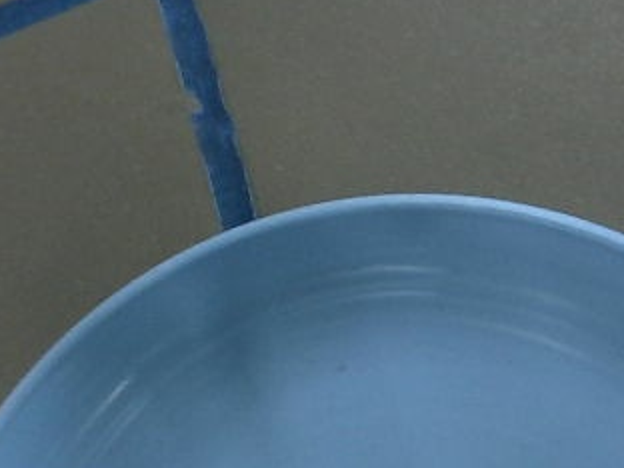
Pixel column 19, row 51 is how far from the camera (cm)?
The camera is 25.4 cm from pixel column 19, row 51.

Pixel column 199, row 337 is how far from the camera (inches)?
I'd estimate 7.9 in.

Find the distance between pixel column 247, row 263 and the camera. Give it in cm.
19.4 cm from the camera.

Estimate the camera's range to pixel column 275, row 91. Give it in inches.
Pixel column 275, row 91 sits about 9.1 in away.

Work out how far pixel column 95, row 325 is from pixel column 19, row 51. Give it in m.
0.095 m

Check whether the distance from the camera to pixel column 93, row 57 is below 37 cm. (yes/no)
yes

